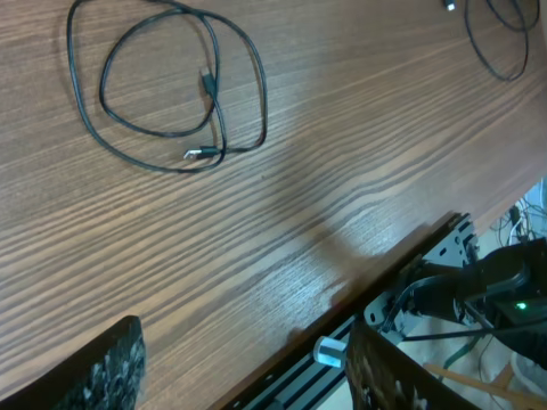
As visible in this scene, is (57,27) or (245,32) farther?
(245,32)

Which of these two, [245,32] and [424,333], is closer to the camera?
[245,32]

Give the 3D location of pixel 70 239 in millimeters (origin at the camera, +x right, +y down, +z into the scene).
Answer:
(-156, 27, 273)

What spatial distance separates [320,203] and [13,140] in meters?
0.29

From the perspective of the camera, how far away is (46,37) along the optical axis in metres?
0.27

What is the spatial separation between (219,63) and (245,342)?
26.8 centimetres

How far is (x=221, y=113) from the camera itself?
1.133 ft

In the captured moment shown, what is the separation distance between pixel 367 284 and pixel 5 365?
362mm

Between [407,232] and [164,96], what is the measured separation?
1.124ft

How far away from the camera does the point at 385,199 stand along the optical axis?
465 mm

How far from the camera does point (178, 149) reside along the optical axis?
1.056ft

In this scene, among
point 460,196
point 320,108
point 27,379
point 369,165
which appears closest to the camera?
point 27,379

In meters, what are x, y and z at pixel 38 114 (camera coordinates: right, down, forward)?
(-0.175, -0.067, 0.263)

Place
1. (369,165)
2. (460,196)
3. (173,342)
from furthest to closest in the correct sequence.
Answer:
(460,196)
(369,165)
(173,342)

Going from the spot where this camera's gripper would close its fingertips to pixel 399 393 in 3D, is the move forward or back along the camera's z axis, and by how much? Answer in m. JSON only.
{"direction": "back", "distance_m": 0.029}

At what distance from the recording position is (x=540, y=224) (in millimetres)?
2193

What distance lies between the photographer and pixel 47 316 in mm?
264

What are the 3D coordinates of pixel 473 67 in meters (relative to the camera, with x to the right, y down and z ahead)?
(0.301, -0.208, 0.575)

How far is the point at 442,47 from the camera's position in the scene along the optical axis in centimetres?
53.5

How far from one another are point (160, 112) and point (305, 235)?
19.3 cm

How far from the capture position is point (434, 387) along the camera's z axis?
0.06m

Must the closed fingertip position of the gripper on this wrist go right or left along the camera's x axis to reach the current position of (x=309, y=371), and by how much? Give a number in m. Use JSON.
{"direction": "right", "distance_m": 0.043}

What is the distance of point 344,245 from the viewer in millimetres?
427

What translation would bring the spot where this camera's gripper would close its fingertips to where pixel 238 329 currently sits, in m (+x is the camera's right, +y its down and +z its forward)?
(-0.027, 0.086, 0.258)

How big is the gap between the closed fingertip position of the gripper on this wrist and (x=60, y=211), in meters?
0.23

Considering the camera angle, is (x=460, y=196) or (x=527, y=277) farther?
(x=460, y=196)

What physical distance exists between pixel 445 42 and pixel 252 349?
1.602 ft
